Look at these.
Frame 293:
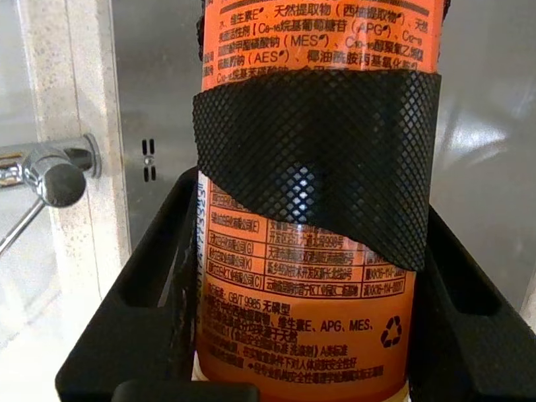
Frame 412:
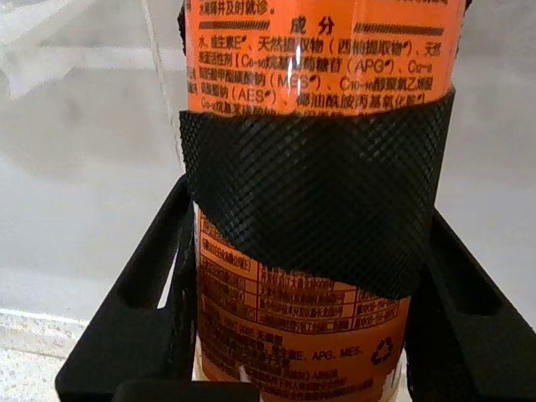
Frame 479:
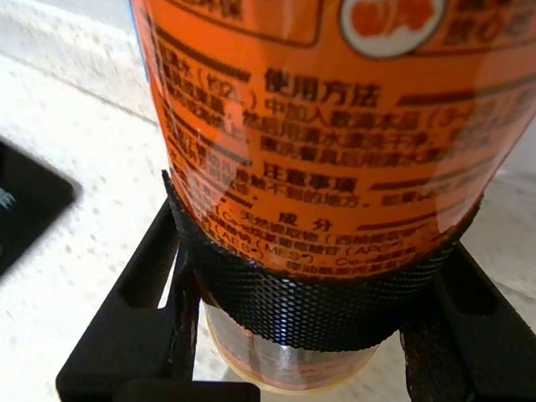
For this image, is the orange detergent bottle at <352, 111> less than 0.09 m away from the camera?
Yes

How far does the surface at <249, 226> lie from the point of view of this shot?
0.068 m

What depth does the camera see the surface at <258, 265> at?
0.075 m

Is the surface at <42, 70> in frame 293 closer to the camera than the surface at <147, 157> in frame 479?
No

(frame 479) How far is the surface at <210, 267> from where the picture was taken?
0.085 m

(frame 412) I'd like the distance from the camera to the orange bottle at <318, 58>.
0.072 m

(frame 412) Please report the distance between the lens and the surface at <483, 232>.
0.228 m

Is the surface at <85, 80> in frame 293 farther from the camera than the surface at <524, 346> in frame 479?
Yes

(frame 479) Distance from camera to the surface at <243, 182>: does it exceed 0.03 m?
Yes

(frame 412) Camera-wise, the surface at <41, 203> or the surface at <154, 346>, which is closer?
The surface at <154, 346>

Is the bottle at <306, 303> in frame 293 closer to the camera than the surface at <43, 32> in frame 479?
Yes

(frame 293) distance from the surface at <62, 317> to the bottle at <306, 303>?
0.606 m

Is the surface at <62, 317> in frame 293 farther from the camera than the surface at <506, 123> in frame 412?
Yes

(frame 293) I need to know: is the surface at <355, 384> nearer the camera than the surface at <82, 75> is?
Yes

